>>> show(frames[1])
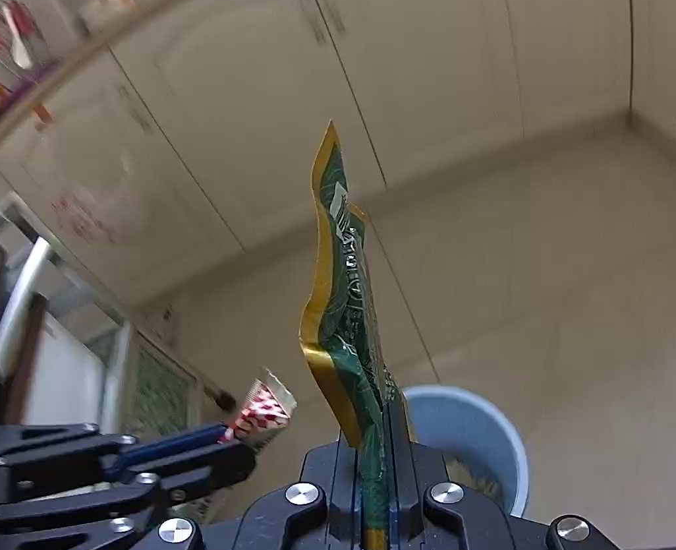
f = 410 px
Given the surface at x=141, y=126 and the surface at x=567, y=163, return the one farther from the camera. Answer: the surface at x=567, y=163
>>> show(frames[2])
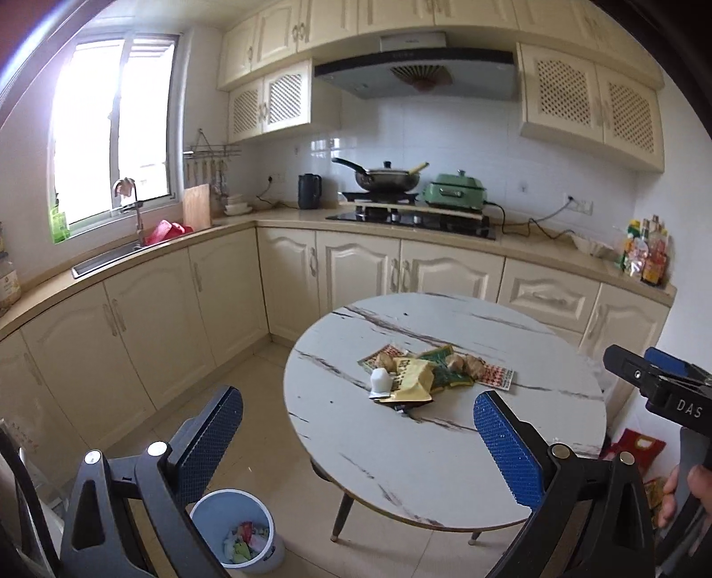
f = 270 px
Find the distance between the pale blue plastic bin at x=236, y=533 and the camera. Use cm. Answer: 69.8 cm
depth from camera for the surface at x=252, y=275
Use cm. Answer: 159.7 cm
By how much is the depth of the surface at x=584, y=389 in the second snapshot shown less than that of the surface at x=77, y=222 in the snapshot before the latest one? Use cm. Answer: 60.8 cm
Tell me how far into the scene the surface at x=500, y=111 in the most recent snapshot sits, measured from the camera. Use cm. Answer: 118.3 cm
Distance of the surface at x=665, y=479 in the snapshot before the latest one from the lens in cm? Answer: 48.0 cm
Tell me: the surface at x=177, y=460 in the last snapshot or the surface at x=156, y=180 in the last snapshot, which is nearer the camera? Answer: the surface at x=177, y=460 in the last snapshot
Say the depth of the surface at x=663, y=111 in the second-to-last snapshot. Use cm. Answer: 88.2 cm
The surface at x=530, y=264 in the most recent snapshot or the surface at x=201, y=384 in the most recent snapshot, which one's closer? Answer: the surface at x=530, y=264 in the most recent snapshot
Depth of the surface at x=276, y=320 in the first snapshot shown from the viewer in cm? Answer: 106.9 cm
